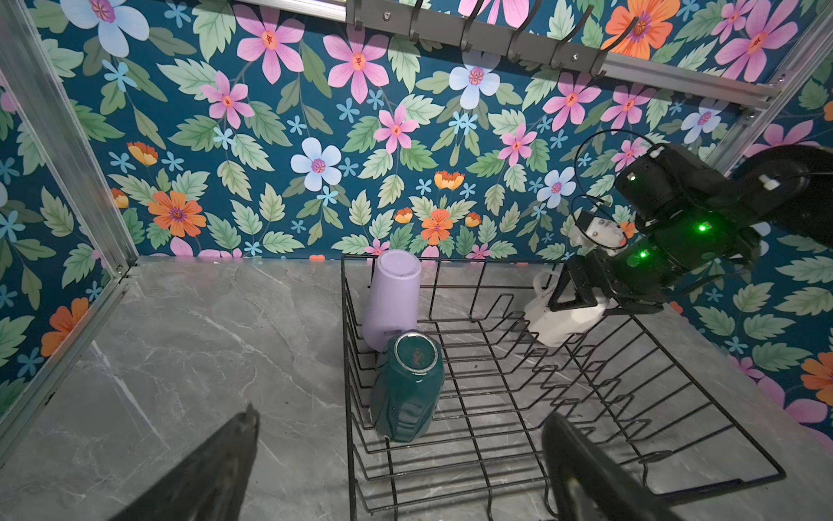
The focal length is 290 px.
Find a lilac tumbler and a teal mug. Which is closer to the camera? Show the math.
Lilac tumbler: pixel (391, 310), depth ≈ 39.0 cm
Teal mug: pixel (409, 366), depth ≈ 29.3 cm
Compare the depths: 29.3 < 39.0
Answer: teal mug
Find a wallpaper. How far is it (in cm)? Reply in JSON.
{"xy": [730, 313], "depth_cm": 62.8}
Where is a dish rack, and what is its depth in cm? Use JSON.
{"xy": [501, 411], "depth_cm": 41.9}
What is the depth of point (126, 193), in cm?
49.1
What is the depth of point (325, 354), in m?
0.445
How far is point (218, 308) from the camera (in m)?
0.476
